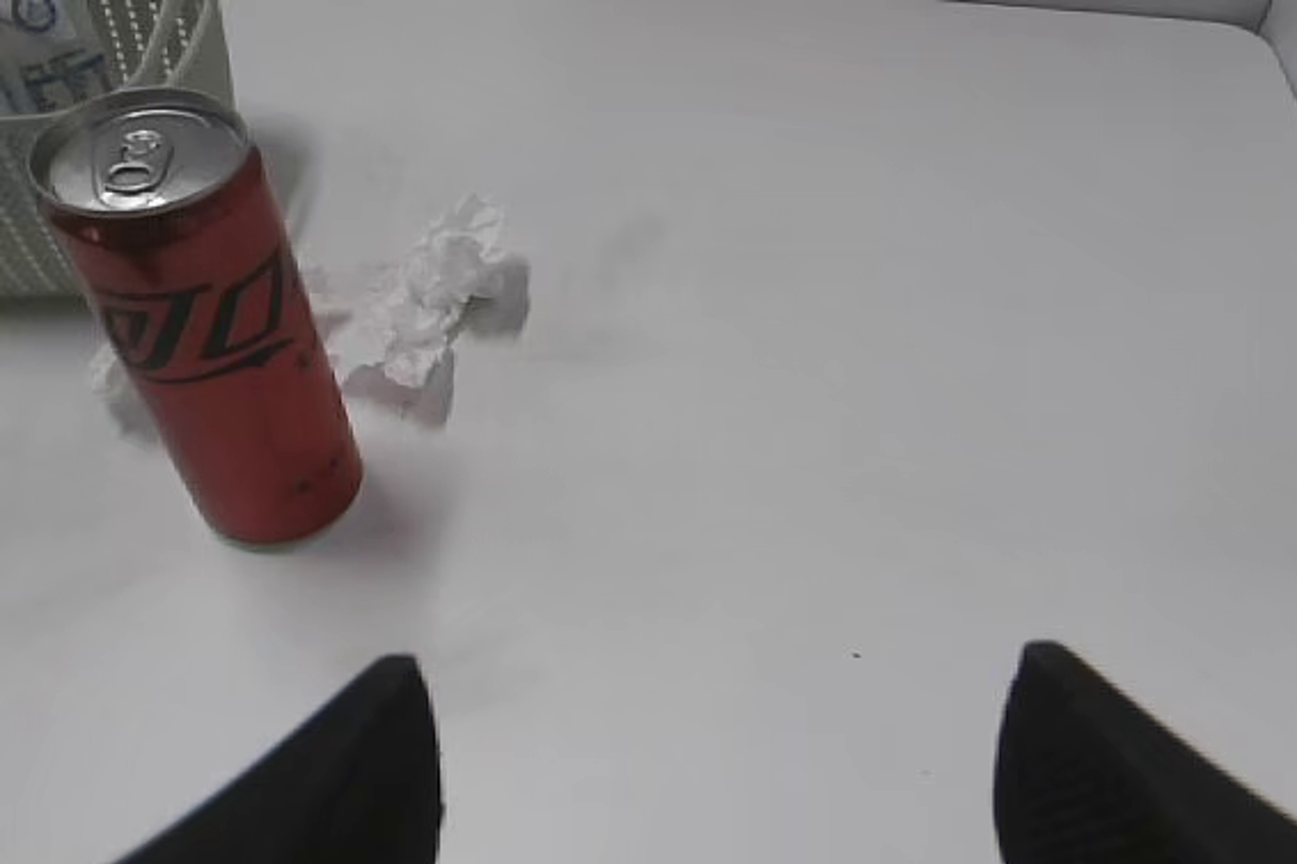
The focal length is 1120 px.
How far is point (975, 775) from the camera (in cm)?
34.7
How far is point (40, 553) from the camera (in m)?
0.379
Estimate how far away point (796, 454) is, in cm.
42.7
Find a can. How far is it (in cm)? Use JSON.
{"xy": [150, 184], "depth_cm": 28.3}
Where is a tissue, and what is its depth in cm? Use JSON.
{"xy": [390, 319], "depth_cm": 43.5}
